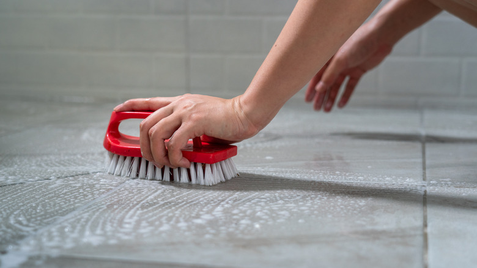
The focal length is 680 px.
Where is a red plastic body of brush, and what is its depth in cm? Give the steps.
Location: (134, 148)
Opposite edges: (106, 132), (236, 154)
Apparent size = √((236 − 106)² + (154 − 132)²) = 132 px
Physical size ≈ 14.4 cm
Depth = focal length × physical size ÷ apparent size = 680 × 14.4 ÷ 132 = 74.2 cm
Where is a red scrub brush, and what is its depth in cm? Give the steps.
Location: (140, 167)
Opposite edges: (103, 144), (238, 172)
Apparent size = √((238 − 103)² + (172 − 144)²) = 138 px
Physical size ≈ 15.1 cm
Depth = focal length × physical size ÷ apparent size = 680 × 15.1 ÷ 138 = 74.4 cm
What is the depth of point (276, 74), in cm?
68.8
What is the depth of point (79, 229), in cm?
60.3
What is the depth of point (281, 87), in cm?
69.4
